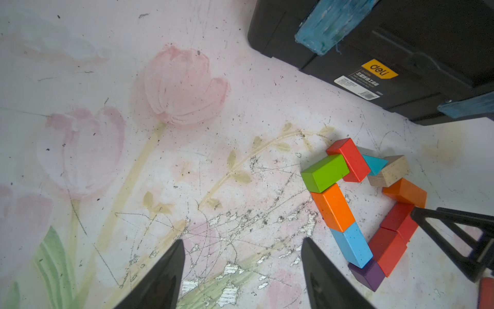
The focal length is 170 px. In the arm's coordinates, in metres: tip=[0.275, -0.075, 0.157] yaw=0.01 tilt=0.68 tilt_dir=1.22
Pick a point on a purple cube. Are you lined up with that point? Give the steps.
Purple cube: at (369, 275)
Where the gripper would land if lowered vertically: (214, 209)
Gap right in the image ≈ 0.218 m
Gap up in the image ≈ -0.091 m
Image right, in the arm's axes = (cos(yaw), sin(yaw)) = (cos(0.01), sin(0.01)) = (1.000, 0.010)
Image up, in the arm's axes = (-sin(yaw), cos(yaw)) = (-0.010, 1.000)
Move = gap right × image right + gap up × image up = 0.218 × (1.000, 0.010) + (-0.091) × (-0.010, 1.000) = (0.219, -0.089) m
Target = tip + move = (0.275, -0.075) + (0.219, -0.089) = (0.494, -0.164) m
Length of the move = √(0.219² + (-0.089)²) = 0.236 m
Lined up (within 0.02 m)? 0.236 ≥ 0.02, so no
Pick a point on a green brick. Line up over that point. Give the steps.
Green brick: at (328, 171)
Where the gripper would land if lowered vertically: (214, 209)
Gap right in the image ≈ 0.157 m
Gap up in the image ≈ 0.046 m
Image right, in the arm's axes = (cos(yaw), sin(yaw)) = (cos(0.01), sin(0.01)) = (1.000, 0.010)
Image up, in the arm's axes = (-sin(yaw), cos(yaw)) = (-0.010, 1.000)
Move = gap right × image right + gap up × image up = 0.157 × (1.000, 0.010) + 0.046 × (-0.010, 1.000) = (0.157, 0.048) m
Target = tip + move = (0.275, -0.075) + (0.157, 0.048) = (0.432, -0.027) m
Length of the move = √(0.157² + 0.048²) = 0.164 m
Lined up to begin with (within 0.02 m)? 0.164 ≥ 0.02, so no
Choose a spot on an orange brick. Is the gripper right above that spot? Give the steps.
Orange brick: at (330, 201)
Where the gripper would land if lowered vertically: (214, 209)
Gap right in the image ≈ 0.158 m
Gap up in the image ≈ 0.007 m
Image right, in the arm's axes = (cos(yaw), sin(yaw)) = (cos(0.01), sin(0.01)) = (1.000, 0.010)
Image up, in the arm's axes = (-sin(yaw), cos(yaw)) = (-0.010, 1.000)
Move = gap right × image right + gap up × image up = 0.158 × (1.000, 0.010) + 0.007 × (-0.010, 1.000) = (0.158, 0.009) m
Target = tip + move = (0.275, -0.075) + (0.158, 0.009) = (0.433, -0.066) m
Length of the move = √(0.158² + 0.009²) = 0.158 m
Lined up (within 0.02 m)? 0.158 ≥ 0.02, so no
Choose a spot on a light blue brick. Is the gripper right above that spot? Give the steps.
Light blue brick: at (355, 250)
Where the gripper would land if lowered vertically: (214, 209)
Gap right in the image ≈ 0.198 m
Gap up in the image ≈ -0.059 m
Image right, in the arm's axes = (cos(yaw), sin(yaw)) = (cos(0.01), sin(0.01)) = (1.000, 0.010)
Image up, in the arm's axes = (-sin(yaw), cos(yaw)) = (-0.010, 1.000)
Move = gap right × image right + gap up × image up = 0.198 × (1.000, 0.010) + (-0.059) × (-0.010, 1.000) = (0.199, -0.057) m
Target = tip + move = (0.275, -0.075) + (0.199, -0.057) = (0.474, -0.132) m
Length of the move = √(0.199² + (-0.057)²) = 0.207 m
Lined up (within 0.02 m)? 0.207 ≥ 0.02, so no
